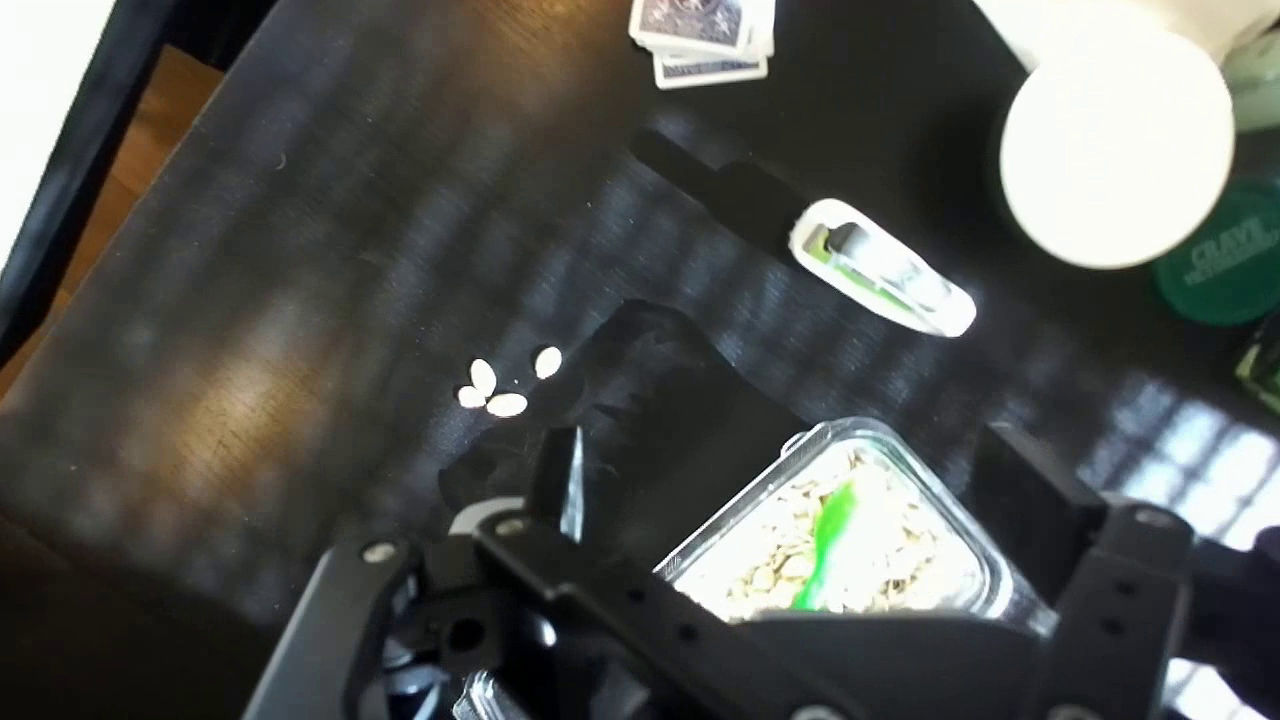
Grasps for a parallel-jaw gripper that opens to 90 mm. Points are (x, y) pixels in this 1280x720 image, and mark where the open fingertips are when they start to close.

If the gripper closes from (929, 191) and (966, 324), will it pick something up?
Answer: No

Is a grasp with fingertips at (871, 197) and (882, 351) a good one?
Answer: Yes

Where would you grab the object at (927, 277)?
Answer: [[841, 316], [911, 236]]

